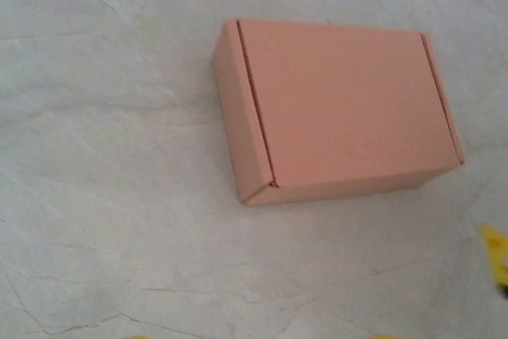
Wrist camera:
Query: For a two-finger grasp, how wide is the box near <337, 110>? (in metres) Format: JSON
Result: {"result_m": 0.109}
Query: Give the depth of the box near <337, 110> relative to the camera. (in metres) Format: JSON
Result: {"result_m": 0.233}
